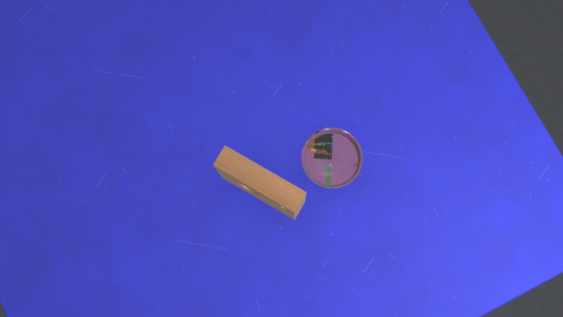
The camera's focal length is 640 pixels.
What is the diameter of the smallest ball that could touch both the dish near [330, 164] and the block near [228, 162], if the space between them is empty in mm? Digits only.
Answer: 23
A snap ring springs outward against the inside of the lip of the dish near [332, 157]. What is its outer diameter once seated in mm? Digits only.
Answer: 68
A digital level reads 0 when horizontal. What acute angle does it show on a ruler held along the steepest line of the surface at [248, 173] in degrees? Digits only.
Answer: 0
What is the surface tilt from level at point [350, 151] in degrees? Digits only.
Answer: 1
